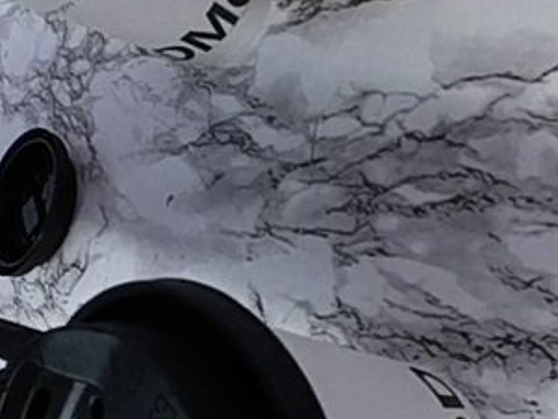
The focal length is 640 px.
[INFO] nearer of pixel (17, 88) and pixel (10, 243): Pixel (10, 243)
[INFO] pixel (43, 0) z distance from camera: 23.0 cm
[INFO] nearer the camera, pixel (507, 301) or pixel (210, 190): Pixel (507, 301)
[INFO] depth reading for pixel (486, 13): 21.6 cm
[INFO] pixel (327, 327) to pixel (486, 13) straight line: 12.8 cm
[INFO] 3D distance between pixel (507, 301) and pixel (210, 190): 14.6 cm
[INFO] pixel (327, 327) distance from lens: 23.0 cm
